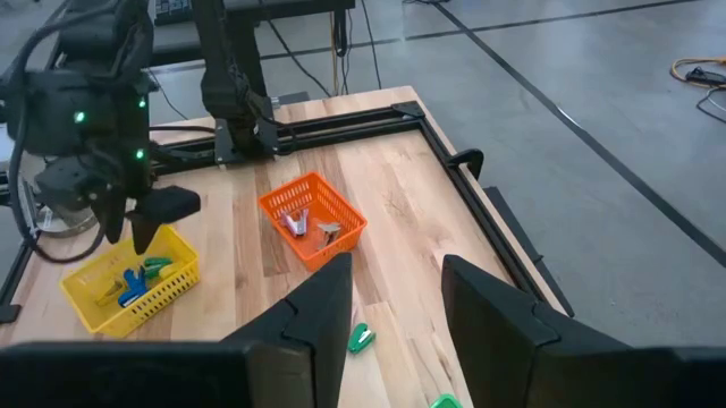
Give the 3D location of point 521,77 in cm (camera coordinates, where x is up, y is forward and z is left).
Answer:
(92.3, 264.9, -114.1)

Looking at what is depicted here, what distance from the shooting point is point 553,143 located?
6.980 feet

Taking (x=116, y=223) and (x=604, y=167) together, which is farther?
(x=604, y=167)

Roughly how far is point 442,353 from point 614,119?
96.18 inches

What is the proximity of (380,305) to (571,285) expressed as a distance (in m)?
1.282

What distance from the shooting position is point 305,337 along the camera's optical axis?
6.1cm

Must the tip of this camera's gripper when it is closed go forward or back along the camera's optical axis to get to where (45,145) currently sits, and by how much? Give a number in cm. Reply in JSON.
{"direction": "forward", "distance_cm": 22.2}

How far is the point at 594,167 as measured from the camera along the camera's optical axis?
6.507ft

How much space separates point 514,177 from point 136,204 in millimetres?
1851

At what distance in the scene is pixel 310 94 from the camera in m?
2.515

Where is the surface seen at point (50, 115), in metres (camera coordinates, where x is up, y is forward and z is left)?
(0.080, 0.324, 0.277)

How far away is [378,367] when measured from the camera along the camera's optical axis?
0.465m

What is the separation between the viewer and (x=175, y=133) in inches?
31.78

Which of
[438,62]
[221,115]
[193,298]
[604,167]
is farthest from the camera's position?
[438,62]

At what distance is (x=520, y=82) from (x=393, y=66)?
0.930m

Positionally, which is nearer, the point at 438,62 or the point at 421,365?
the point at 421,365

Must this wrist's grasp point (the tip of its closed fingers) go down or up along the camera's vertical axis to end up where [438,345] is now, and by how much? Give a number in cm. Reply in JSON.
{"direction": "down", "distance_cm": 16.6}

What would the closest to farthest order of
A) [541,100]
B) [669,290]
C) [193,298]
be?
1. [193,298]
2. [669,290]
3. [541,100]

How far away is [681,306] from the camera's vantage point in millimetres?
1423

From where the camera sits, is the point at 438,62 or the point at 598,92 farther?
the point at 438,62

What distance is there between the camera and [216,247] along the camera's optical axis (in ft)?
1.964

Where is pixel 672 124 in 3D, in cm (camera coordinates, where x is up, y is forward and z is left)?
(49.9, 224.1, -189.6)

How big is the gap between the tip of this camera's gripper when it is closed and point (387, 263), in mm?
469

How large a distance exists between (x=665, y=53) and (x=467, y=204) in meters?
3.328

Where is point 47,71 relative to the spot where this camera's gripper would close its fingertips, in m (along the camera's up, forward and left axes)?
(0.137, 0.214, 0.290)

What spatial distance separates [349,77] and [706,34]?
9.900ft

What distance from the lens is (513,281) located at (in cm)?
54.8
